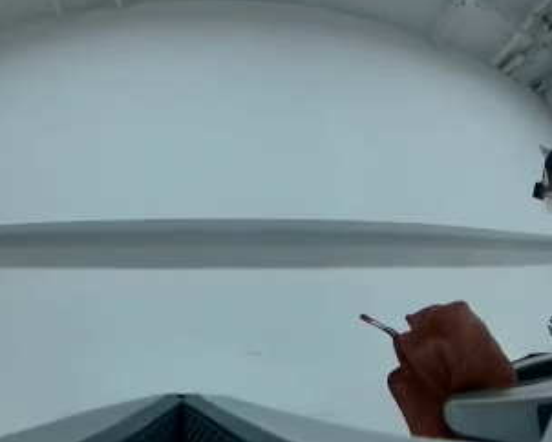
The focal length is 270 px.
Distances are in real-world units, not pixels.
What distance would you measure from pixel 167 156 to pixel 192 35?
81.8cm

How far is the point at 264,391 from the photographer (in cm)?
90.0

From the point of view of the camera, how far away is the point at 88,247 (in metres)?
0.902

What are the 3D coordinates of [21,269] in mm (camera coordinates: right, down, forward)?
(-1006, 177, 777)

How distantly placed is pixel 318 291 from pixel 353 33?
1579mm

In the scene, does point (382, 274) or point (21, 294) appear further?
point (382, 274)

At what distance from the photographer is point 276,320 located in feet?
3.319

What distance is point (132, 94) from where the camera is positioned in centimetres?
105.7

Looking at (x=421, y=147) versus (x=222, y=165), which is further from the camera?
(x=421, y=147)

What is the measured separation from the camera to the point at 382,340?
1.107m

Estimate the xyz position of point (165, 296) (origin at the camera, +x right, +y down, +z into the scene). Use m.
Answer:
(-0.394, 0.279, 0.924)

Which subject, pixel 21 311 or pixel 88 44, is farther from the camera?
pixel 88 44

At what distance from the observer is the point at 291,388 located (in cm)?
93.4

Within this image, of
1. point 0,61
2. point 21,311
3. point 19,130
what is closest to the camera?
point 21,311

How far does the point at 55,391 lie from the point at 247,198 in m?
1.024

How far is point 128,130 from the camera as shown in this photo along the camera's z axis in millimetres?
978

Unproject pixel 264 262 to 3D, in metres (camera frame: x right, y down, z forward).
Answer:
(-0.043, 0.159, 1.082)

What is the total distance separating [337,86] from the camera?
1.374 m

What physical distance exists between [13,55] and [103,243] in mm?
1348

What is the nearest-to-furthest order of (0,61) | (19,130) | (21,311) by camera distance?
(21,311) → (19,130) → (0,61)

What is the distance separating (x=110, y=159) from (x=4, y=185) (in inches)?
18.57

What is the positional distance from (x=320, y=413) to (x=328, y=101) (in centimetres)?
131.3

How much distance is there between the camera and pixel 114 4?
1.308 m
